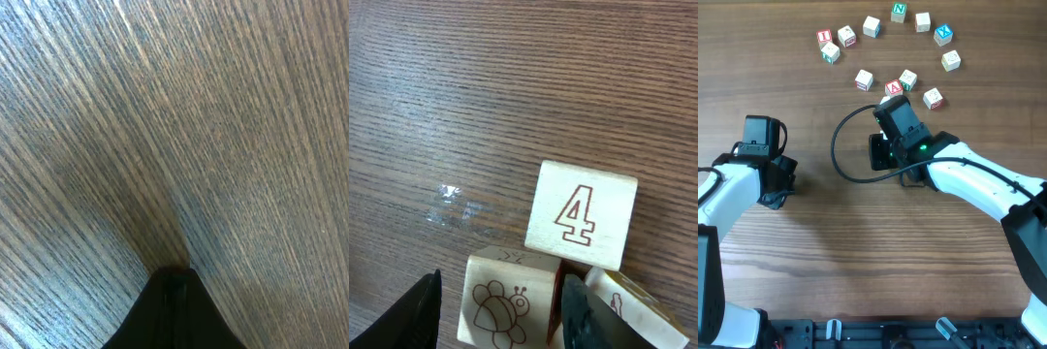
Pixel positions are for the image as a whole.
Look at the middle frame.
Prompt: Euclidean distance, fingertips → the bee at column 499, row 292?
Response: 0.3 inches.

